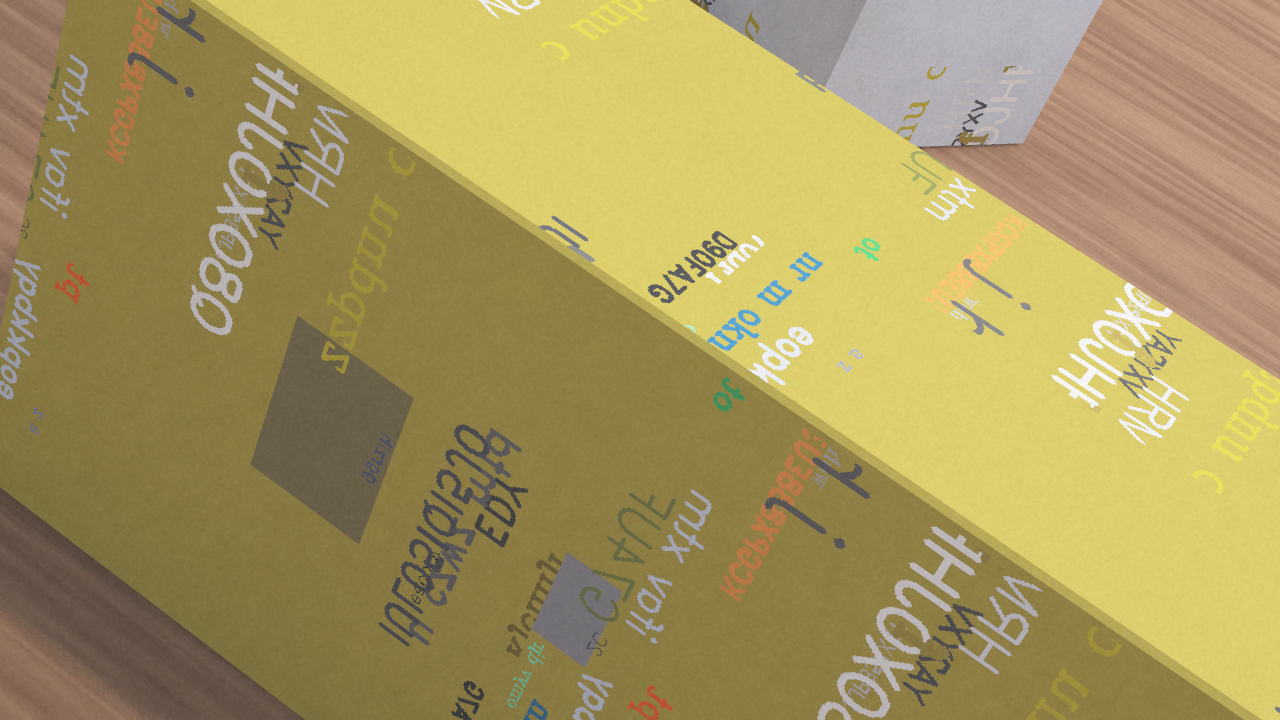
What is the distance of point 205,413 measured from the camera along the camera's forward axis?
12.53 inches

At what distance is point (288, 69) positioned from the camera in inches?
11.08

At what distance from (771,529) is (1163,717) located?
2.02 inches

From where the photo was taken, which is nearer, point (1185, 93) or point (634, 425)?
point (634, 425)

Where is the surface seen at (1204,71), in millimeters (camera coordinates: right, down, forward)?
(149, -76, 591)

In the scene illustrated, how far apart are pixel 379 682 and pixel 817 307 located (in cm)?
9.2

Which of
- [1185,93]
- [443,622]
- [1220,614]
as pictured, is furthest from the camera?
[1185,93]

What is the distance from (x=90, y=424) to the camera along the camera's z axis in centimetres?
33.3

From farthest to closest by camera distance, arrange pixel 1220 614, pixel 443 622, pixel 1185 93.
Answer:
pixel 1185 93
pixel 443 622
pixel 1220 614

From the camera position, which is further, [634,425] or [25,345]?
[25,345]

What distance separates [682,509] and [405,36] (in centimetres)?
7.2

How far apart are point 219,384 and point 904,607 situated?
105mm

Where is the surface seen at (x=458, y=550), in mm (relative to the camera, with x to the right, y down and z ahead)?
(-25, 26, 304)

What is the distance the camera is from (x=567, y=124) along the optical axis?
291 millimetres

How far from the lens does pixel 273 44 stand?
11.11 inches

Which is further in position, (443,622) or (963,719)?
(443,622)

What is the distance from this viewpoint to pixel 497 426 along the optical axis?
290 mm

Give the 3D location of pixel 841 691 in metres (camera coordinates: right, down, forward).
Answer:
(0.025, 0.041, 0.280)

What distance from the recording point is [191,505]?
0.329 m

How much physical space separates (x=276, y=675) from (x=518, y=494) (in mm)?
65

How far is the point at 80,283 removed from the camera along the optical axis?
32.0 centimetres

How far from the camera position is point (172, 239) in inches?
12.04

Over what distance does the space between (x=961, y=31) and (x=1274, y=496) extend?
0.227 meters
